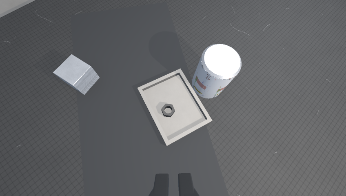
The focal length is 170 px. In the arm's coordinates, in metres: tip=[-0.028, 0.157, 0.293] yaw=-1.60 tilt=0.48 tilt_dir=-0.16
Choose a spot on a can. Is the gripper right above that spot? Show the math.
Can: pixel (216, 70)
Going straight down, the gripper lands at: (165, 164)
Error right in the picture ~ 0.085 m
Error up in the picture ~ 0.156 m
Picture right, in the arm's axes = (cos(yaw), sin(yaw)) = (cos(-1.60), sin(-1.60)) = (-0.029, -1.000)
Picture up, in the arm's axes = (-sin(yaw), cos(yaw)) = (1.000, -0.029)
Move = error right * picture right + error up * picture up = 0.085 * (-0.029, -1.000) + 0.156 * (1.000, -0.029) = (0.154, -0.090) m
New position = tip + move = (-0.028, 0.157) + (0.154, -0.090) = (0.126, 0.067) m
Length of the move = sqrt(0.154**2 + (-0.090)**2) = 0.178 m
Lined up (within 0.02 m)? 0.178 >= 0.02, so no
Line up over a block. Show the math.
Block: pixel (77, 74)
Going straight down, the gripper lands at: (165, 164)
Error right in the picture ~ -0.177 m
Error up in the picture ~ 0.174 m
Picture right, in the arm's axes = (cos(yaw), sin(yaw)) = (cos(-1.60), sin(-1.60)) = (-0.029, -1.000)
Picture up, in the arm's axes = (-sin(yaw), cos(yaw)) = (1.000, -0.029)
Move = error right * picture right + error up * picture up = -0.177 * (-0.029, -1.000) + 0.174 * (1.000, -0.029) = (0.179, 0.172) m
New position = tip + move = (-0.028, 0.157) + (0.179, 0.172) = (0.151, 0.329) m
Length of the move = sqrt(0.179**2 + 0.172**2) = 0.248 m
Lined up before moving (within 0.02 m)? 0.248 >= 0.02, so no
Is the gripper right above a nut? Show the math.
Nut: pixel (168, 106)
Going straight down, the gripper lands at: (165, 164)
Error right in the picture ~ 0.006 m
Error up in the picture ~ 0.119 m
Picture right, in the arm's axes = (cos(yaw), sin(yaw)) = (cos(-1.60), sin(-1.60)) = (-0.029, -1.000)
Picture up, in the arm's axes = (-sin(yaw), cos(yaw)) = (1.000, -0.029)
Move = error right * picture right + error up * picture up = 0.006 * (-0.029, -1.000) + 0.119 * (1.000, -0.029) = (0.119, -0.009) m
New position = tip + move = (-0.028, 0.157) + (0.119, -0.009) = (0.091, 0.148) m
Length of the move = sqrt(0.119**2 + (-0.009)**2) = 0.119 m
Lined up (within 0.02 m)? 0.119 >= 0.02, so no
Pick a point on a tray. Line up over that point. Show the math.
Tray: pixel (181, 102)
Going straight down, the gripper lands at: (165, 164)
Error right in the picture ~ 0.037 m
Error up in the picture ~ 0.131 m
Picture right, in the arm's axes = (cos(yaw), sin(yaw)) = (cos(-1.60), sin(-1.60)) = (-0.029, -1.000)
Picture up, in the arm's axes = (-sin(yaw), cos(yaw)) = (1.000, -0.029)
Move = error right * picture right + error up * picture up = 0.037 * (-0.029, -1.000) + 0.131 * (1.000, -0.029) = (0.130, -0.041) m
New position = tip + move = (-0.028, 0.157) + (0.130, -0.041) = (0.102, 0.116) m
Length of the move = sqrt(0.130**2 + (-0.041)**2) = 0.136 m
Lined up before moving (within 0.02 m)? 0.136 >= 0.02, so no
